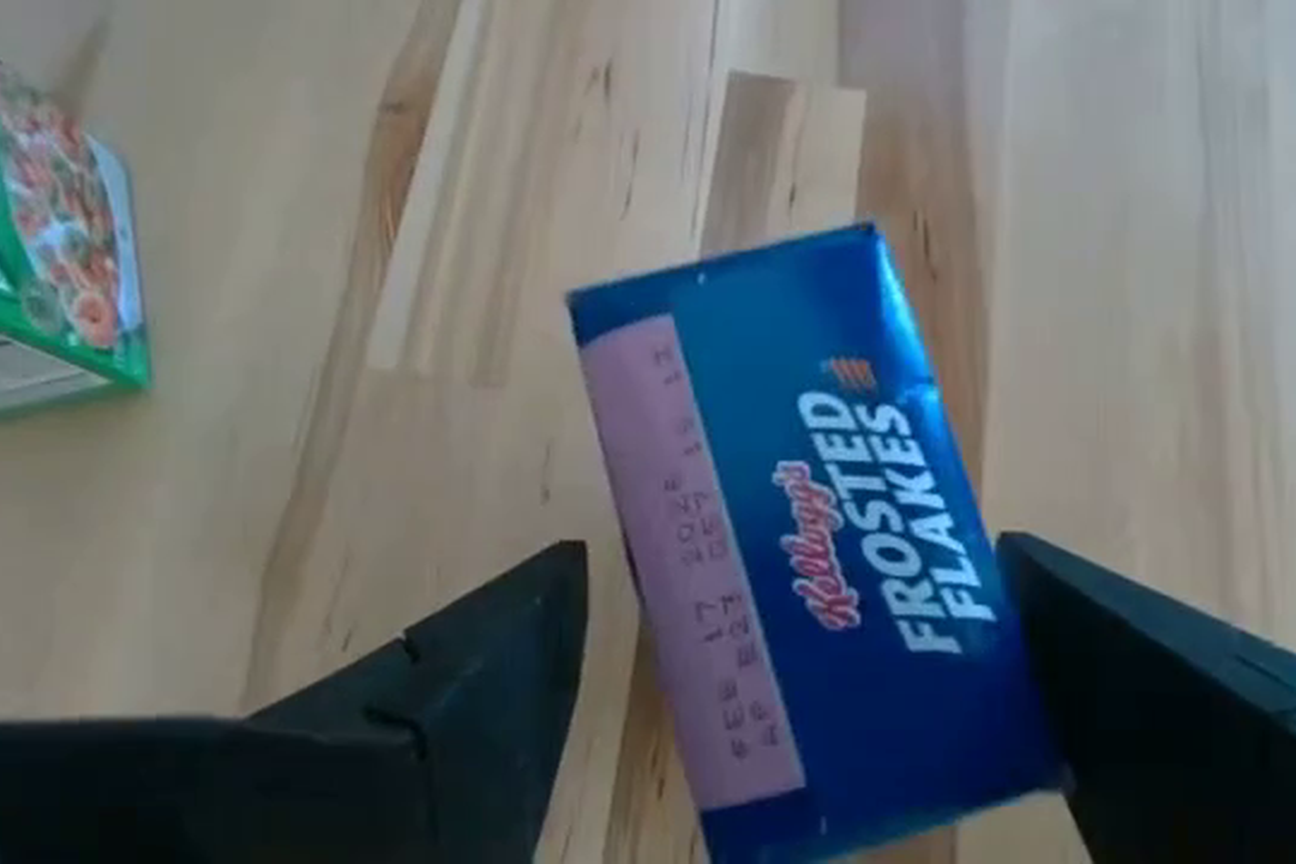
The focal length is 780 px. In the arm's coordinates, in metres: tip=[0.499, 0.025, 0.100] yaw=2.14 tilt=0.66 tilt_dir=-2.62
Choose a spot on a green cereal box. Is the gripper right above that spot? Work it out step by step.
Green cereal box: at (44, 279)
Where the gripper would land: (803, 565)
Gap right in the picture ≈ -0.169 m
Gap up in the picture ≈ 0.071 m
Picture right, in the arm's axes = (cos(yaw), sin(yaw)) = (cos(2.14), sin(2.14)) = (-0.539, 0.842)
Picture up, in the arm's axes = (-sin(yaw), cos(yaw)) = (-0.842, -0.539)
Move = gap right × picture right + gap up × picture up = -0.169 × (-0.539, 0.842) + 0.071 × (-0.842, -0.539) = (0.031, -0.181) m
Target = tip + move = (0.499, 0.025) + (0.031, -0.181) = (0.530, -0.156) m
Distance to move = √(0.031² + (-0.181)²) = 0.184 m
Lined up (within 0.02 m)? 0.184 ≥ 0.02, so no
